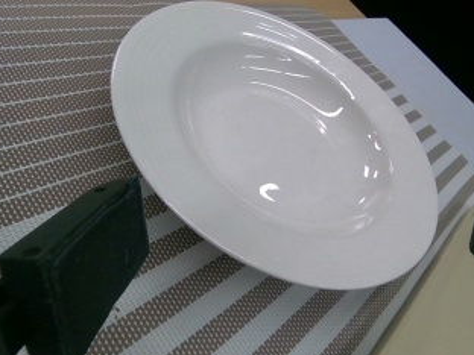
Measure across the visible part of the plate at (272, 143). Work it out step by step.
Real size ~ 19.6 cm
Opposite edges: (127, 37), (420, 256)
Size in the image = sqrt((420 - 127)**2 + (256 - 37)**2) = 366 px
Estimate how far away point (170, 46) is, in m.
0.19
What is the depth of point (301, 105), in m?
0.26
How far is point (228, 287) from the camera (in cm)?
16.0
